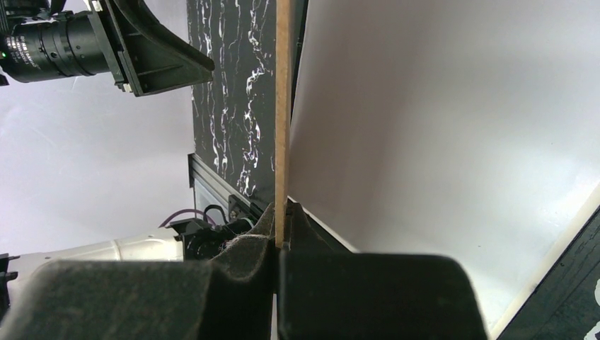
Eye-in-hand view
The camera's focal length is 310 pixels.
range the surface at [185, 188] to the surface at [527, 124]: 73.7 cm.
range the surface at [85, 160] to the surface at [6, 137]: 12.2 cm.
range the surface at [199, 115] to the surface at [187, 78]: 33.0 cm.
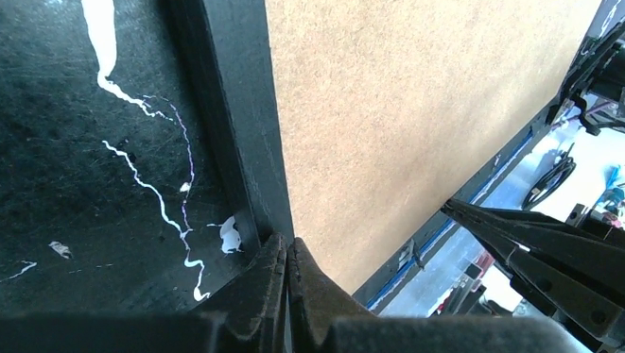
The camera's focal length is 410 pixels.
range the surface at [26, 310] to the surface at [496, 61]: 25.3 cm.
range the surface at [248, 248] to the surface at [274, 172]: 4.4 cm.
range the surface at [281, 18] to the surface at [308, 207]: 8.2 cm.
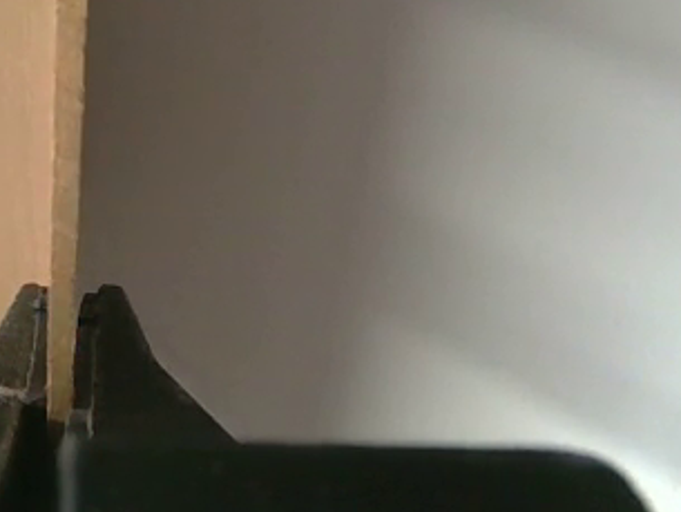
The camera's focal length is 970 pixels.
range the surface at [362, 432] to the surface at [615, 258]: 10.3 cm.
range the surface at [94, 320] to the surface at [56, 209]: 2.6 cm.
range the surface at [447, 298] to the surface at [478, 497]: 23.3 cm.
